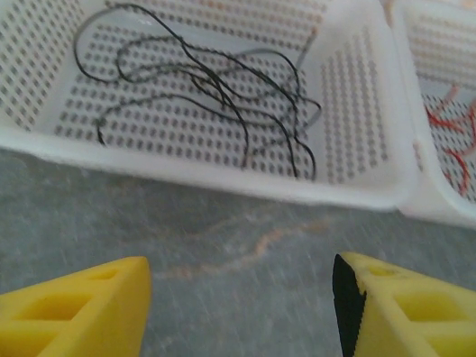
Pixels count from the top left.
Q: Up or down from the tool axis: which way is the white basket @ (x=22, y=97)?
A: Down.
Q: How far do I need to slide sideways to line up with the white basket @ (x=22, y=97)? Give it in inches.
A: Left by 7.2 in.
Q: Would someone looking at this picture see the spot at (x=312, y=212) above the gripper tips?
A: Yes.
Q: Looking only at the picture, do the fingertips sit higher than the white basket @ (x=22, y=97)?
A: No.
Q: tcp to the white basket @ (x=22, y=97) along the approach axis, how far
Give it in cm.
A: 21.1 cm.
